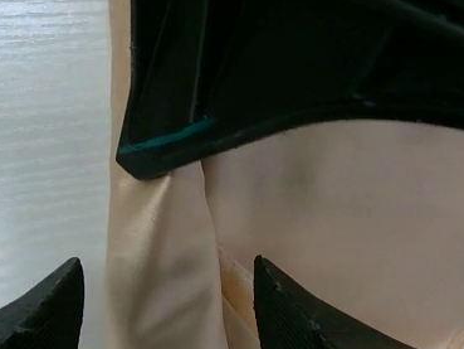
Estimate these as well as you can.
1. whats the distance gripper tips -> the cloth at x=414, y=226
1. 24.3 cm
2. 12.0 cm
2. 12.0 cm
